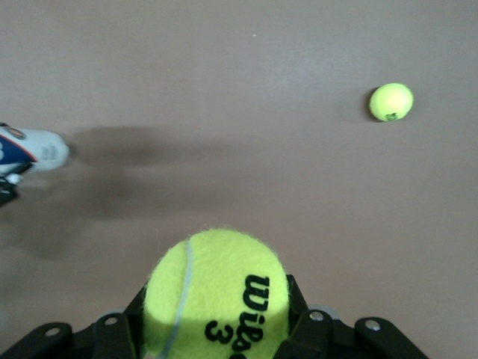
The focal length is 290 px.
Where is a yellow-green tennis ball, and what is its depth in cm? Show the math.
Location: (392, 100)
Edge pixels: (391, 83), (391, 120)
Span in the image = 120 - 83 = 37 px
True span: about 6.5 cm
Depth = focal length * true span / span in the image = 290 * 6.5 / 37 = 50.9 cm
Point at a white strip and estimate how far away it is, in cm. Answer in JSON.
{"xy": [183, 298], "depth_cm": 10.9}
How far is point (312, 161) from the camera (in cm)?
58.4
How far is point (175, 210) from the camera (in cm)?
62.2
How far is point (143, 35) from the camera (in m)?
0.534
